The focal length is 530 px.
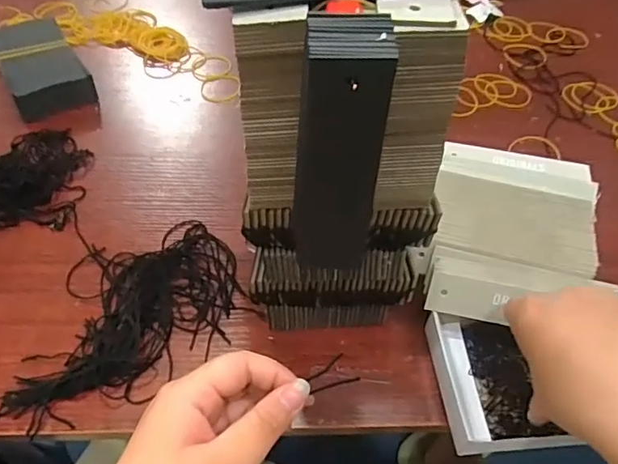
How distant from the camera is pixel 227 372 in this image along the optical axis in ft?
0.890

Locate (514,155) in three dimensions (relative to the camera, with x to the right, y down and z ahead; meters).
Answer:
(0.183, -0.068, 0.479)

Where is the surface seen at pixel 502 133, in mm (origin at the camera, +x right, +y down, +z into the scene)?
(203, -103, 563)

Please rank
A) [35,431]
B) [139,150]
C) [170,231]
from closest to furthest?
[35,431] < [170,231] < [139,150]

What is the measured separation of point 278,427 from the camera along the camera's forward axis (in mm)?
261

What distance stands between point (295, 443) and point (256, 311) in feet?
2.503

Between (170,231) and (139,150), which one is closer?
(170,231)

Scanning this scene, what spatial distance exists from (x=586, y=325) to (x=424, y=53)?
159 mm

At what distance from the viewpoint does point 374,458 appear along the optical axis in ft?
3.406

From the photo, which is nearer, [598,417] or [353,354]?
[598,417]

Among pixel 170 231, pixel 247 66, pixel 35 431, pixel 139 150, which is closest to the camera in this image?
pixel 247 66

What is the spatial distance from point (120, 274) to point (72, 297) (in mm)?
40

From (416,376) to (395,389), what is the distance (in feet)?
0.066

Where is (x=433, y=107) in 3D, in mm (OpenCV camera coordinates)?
(57, -57, 245)

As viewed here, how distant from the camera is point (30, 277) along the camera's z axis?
0.430 m

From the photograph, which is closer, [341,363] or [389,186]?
[389,186]

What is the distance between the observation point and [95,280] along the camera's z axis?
424 mm

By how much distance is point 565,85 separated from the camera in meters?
0.617

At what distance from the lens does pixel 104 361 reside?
36.5 centimetres

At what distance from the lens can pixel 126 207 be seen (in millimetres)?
480

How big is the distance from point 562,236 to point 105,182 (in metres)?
0.394

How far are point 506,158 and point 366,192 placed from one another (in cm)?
27.0

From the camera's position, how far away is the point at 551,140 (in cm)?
55.6
